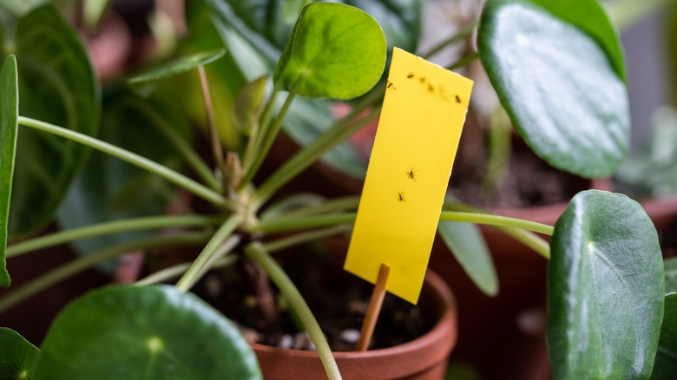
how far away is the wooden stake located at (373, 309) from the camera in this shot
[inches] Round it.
13 in
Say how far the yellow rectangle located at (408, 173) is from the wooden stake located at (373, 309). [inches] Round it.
2 in
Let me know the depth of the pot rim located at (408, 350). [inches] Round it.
13 in
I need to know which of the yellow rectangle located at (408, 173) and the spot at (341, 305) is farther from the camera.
The spot at (341, 305)
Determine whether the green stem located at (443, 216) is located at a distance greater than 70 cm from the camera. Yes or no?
No
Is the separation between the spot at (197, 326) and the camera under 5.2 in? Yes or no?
No
